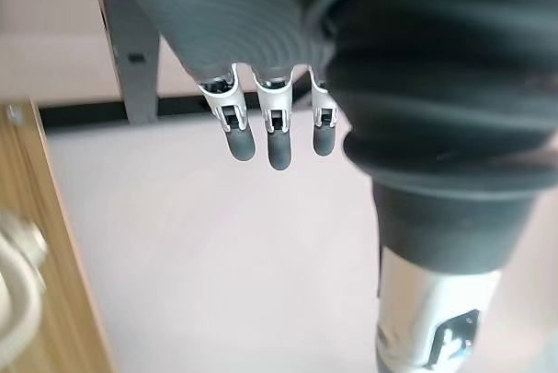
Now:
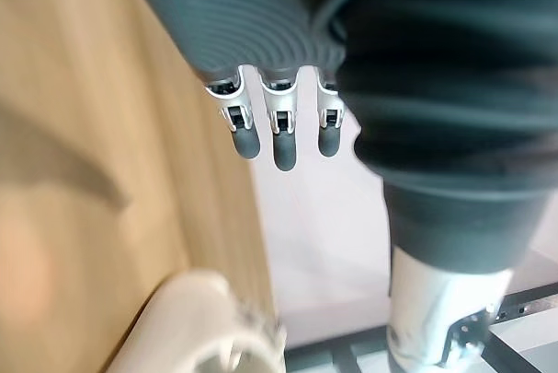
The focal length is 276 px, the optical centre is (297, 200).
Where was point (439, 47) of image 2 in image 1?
on the gripper
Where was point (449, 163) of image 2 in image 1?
on the gripper
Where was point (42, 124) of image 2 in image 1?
out of view
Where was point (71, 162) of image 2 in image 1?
out of view
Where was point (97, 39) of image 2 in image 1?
out of view
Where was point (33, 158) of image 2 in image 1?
out of view
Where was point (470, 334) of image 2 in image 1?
on the gripper
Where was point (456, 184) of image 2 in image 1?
on the gripper
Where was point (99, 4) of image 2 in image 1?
out of view
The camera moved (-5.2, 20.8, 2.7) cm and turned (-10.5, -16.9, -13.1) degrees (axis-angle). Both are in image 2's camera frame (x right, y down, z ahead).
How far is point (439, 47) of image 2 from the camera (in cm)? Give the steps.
Match in image 1: it moves with the camera, so can't triangulate
Estimated depth ~ 4.7 cm
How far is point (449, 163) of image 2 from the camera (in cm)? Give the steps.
Match in image 1: it moves with the camera, so can't triangulate
Estimated depth ~ 5.3 cm
